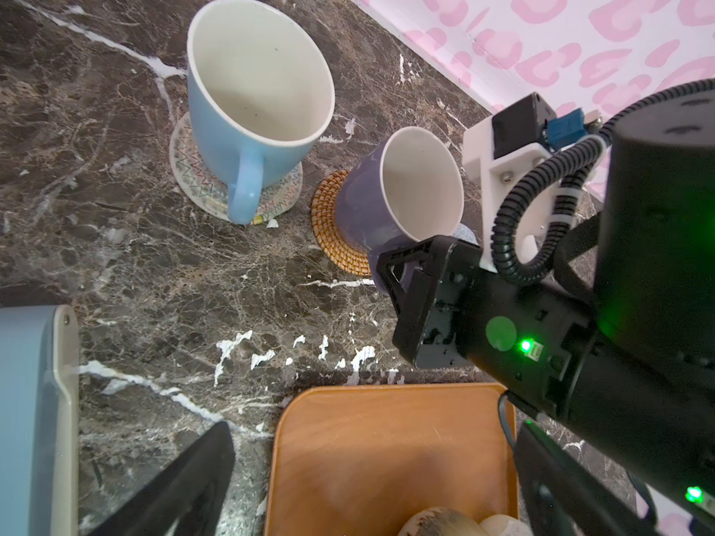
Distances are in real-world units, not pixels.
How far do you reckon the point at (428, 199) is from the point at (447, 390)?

20.7 cm.

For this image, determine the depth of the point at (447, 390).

34.2 cm.

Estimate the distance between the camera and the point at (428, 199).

27.6 cm.

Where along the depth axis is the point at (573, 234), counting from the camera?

13.9 cm.

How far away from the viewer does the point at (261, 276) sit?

26.5 cm.

